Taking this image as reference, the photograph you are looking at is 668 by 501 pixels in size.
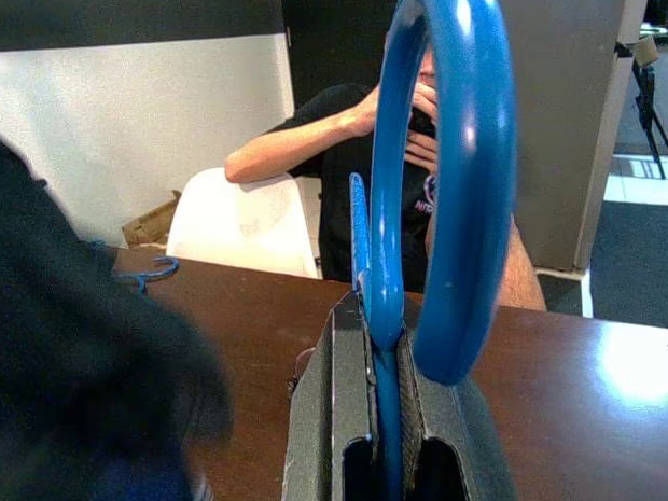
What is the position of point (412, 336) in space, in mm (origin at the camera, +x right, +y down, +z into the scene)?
(15, 16, 84)

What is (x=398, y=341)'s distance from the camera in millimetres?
86

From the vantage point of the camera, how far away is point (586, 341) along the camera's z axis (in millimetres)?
453

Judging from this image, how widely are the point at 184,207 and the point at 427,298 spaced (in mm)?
869

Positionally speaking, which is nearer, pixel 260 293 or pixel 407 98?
pixel 407 98

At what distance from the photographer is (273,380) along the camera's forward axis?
44.1 cm

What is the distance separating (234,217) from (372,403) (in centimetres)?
79.1

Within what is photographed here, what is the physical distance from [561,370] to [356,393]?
41.9cm

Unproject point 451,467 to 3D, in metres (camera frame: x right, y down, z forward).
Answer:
(0.017, 0.031, 0.063)

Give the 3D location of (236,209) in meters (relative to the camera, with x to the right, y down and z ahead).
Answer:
(-0.184, -0.078, 0.834)

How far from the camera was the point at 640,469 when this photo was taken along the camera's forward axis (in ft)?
1.077

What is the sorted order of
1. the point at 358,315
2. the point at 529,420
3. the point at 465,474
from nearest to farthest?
the point at 465,474 → the point at 358,315 → the point at 529,420

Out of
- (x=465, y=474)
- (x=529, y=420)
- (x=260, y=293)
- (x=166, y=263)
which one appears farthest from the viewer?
(x=166, y=263)

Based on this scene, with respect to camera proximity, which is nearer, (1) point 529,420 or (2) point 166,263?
(1) point 529,420

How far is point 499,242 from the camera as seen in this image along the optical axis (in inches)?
2.16

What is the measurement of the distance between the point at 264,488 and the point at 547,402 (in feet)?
0.825

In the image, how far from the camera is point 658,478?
32.1cm

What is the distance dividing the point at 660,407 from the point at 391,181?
40.7cm

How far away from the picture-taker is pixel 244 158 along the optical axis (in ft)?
2.621

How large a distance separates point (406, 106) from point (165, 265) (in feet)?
2.211

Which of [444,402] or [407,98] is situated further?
[407,98]

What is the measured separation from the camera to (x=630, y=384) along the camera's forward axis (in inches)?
15.67

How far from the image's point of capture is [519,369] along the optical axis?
42.6 cm
